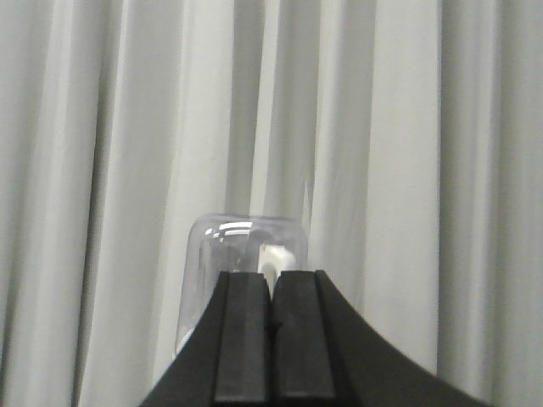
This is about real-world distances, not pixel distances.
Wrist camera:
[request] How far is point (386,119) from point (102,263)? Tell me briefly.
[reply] Approximately 23.2 inches.
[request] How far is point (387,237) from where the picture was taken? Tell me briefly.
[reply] Roughly 31.4 inches.
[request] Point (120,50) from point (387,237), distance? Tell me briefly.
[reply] Roughly 24.0 inches in a straight line.
